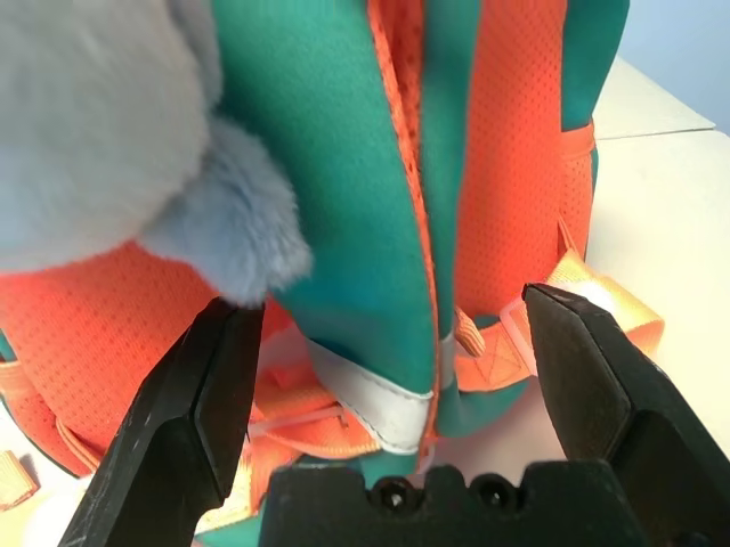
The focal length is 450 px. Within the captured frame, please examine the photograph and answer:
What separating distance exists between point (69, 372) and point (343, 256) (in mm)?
104

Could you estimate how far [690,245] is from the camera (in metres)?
0.30

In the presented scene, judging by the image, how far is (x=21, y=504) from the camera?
19.8 cm

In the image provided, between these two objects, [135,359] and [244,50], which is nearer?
[244,50]

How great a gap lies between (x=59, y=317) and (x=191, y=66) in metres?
0.11

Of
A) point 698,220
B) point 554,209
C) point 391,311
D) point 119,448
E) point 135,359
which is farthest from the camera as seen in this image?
point 698,220

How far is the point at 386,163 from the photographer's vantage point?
84 mm

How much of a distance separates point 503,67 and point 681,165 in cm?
30.4

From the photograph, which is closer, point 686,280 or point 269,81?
point 269,81

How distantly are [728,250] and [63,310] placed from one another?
0.37 m

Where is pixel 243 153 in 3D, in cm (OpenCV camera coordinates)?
(-1.7, -1.7, 6.5)

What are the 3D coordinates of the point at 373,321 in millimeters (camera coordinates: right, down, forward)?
(4, 11, 102)

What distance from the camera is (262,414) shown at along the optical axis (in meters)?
0.13

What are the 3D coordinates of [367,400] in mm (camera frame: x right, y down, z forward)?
(3, 33, 116)

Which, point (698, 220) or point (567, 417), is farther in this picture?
point (698, 220)

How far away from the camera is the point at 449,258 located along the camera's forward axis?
0.331 feet

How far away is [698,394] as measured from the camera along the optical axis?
0.714 ft

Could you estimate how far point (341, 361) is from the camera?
4.74 inches

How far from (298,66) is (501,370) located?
0.492 ft

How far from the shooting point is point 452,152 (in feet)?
0.31

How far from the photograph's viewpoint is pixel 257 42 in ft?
0.25

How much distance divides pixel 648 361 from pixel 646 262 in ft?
0.81

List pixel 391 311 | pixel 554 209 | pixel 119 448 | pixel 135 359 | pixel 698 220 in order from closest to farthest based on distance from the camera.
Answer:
pixel 119 448, pixel 391 311, pixel 135 359, pixel 554 209, pixel 698 220
